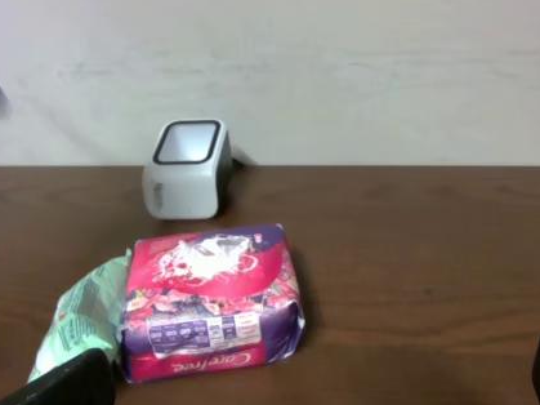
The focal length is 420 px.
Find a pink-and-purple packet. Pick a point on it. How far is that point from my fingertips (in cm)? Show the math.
Where the fingertips would meet: at (312, 380), depth ≈ 9.5 cm
Pink-and-purple packet: at (212, 314), depth ≈ 28.1 cm
Forward = object depth − fingertip depth = 28.1 − 9.5 = 18.6 cm
Right of the fingertips ≈ -6.8 cm
Down from the fingertips ≈ 2.4 cm
Distance = √(forward² + right² + down²) = √(18.6² + (-6.8)² + 2.4²) = 19.9 cm
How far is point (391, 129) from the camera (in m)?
0.571
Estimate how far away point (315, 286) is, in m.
0.380
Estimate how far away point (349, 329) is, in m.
0.334
